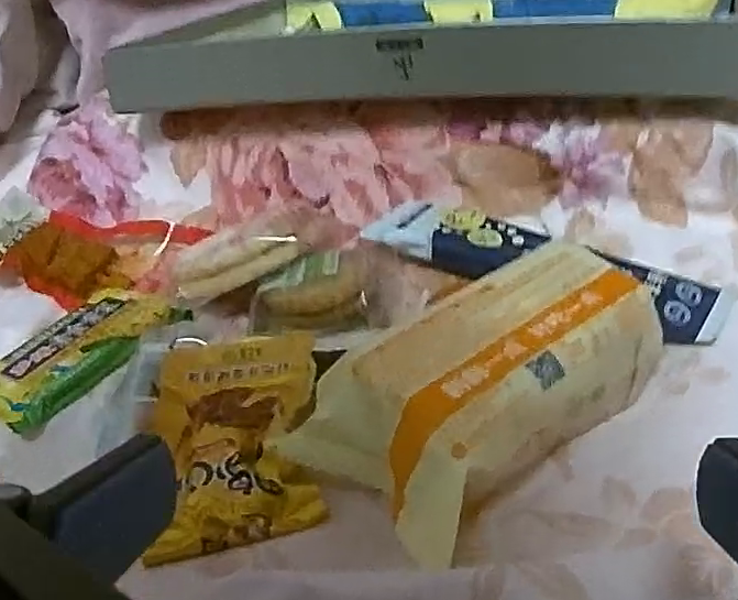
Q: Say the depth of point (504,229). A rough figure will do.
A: 0.38 m
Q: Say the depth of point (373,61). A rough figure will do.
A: 0.38 m
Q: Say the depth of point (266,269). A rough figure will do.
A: 0.37 m
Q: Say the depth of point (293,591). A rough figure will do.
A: 0.23 m
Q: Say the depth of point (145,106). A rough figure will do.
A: 0.44 m
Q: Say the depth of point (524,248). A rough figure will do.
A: 0.37 m
